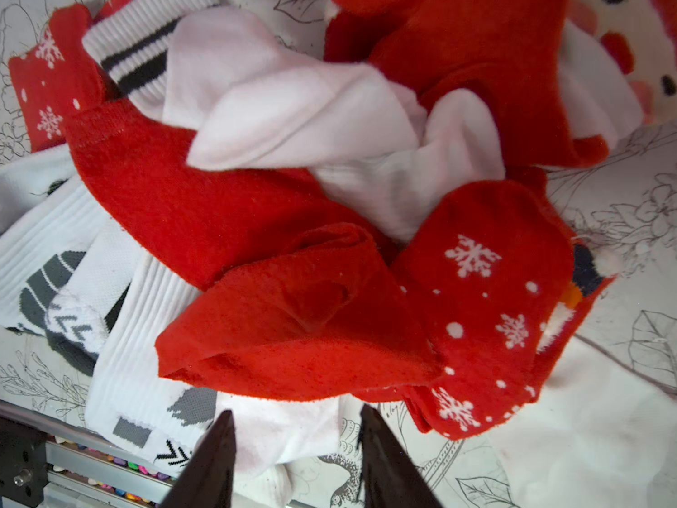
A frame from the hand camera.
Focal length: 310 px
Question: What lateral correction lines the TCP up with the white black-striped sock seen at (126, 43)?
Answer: The arm's lateral step to align the jaws with the white black-striped sock seen at (126, 43) is 87 mm to the left.

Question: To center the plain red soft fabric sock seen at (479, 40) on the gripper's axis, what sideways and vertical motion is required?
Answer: The alignment correction needed for the plain red soft fabric sock seen at (479, 40) in the gripper's own frame is 69 mm to the right and 104 mm up.

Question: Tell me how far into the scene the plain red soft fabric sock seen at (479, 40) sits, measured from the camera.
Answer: The depth of the plain red soft fabric sock seen at (479, 40) is 117 mm.

